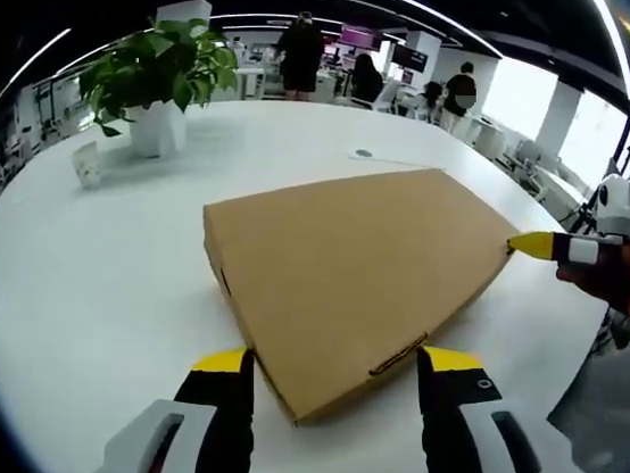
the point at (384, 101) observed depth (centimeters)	242.4
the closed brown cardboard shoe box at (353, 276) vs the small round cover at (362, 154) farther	small round cover
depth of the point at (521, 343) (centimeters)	19.3
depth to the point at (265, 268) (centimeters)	13.3
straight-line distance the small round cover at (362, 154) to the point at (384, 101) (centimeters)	245.1
